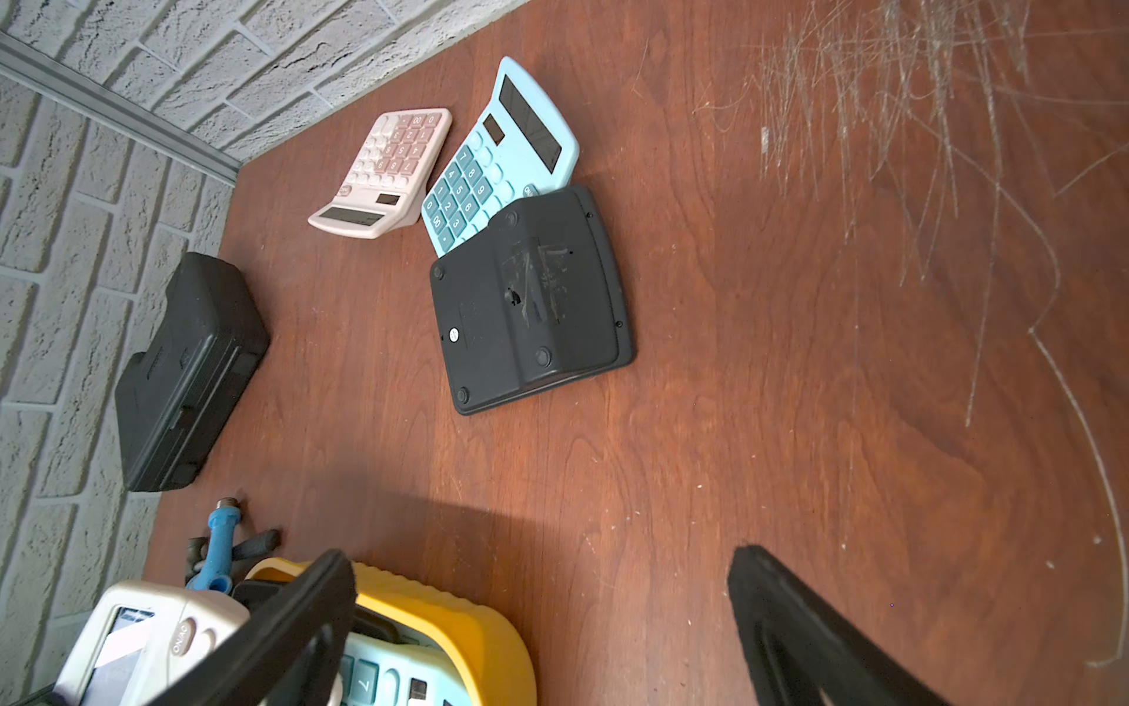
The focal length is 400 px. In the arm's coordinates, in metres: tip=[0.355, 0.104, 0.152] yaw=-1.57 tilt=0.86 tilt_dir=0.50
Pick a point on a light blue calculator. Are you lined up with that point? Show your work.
Light blue calculator: pixel (519, 150)
Going straight down, the gripper lands at: (677, 510)
Error right in the picture: about -0.091 m
Error up in the picture: about 0.235 m
Picture right, in the arm's axes = (cos(yaw), sin(yaw)) = (cos(-1.57), sin(-1.57)) = (0.001, -1.000)
Picture up, in the arm's axes = (-sin(yaw), cos(yaw)) = (1.000, 0.001)
Move = error right * picture right + error up * picture up = -0.091 * (0.001, -1.000) + 0.235 * (1.000, 0.001) = (0.235, 0.091) m
Goal = tip + move = (0.355, 0.104) + (0.235, 0.091) = (0.590, 0.195) m
Distance to move = sqrt(0.235^2 + 0.091^2) = 0.252 m
Lined up (within 0.02 m)? 0.252 >= 0.02, so no
